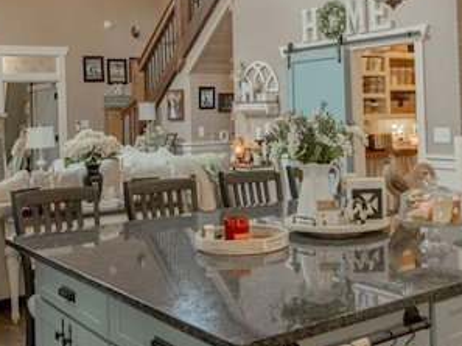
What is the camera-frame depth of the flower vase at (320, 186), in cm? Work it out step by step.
Edges: (315, 162), (315, 217)
Physical size across the view ≈ 23.2 cm
Size in pixels = 217 − 162 = 55 px
Focal length ≈ 670 px
Distance from the camera = focal length × physical size / size in pixels = 670 × 23.2 / 55 = 282.6 cm
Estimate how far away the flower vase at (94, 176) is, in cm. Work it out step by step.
Edges: (99, 163), (97, 193)
Physical size across the view ≈ 22.7 cm
Size in pixels = √((99 − 97)² + (193 − 163)²) = 30 px
Distance from the camera = focal length × physical size / size in pixels = 670 × 22.7 / 30 = 507.0 cm
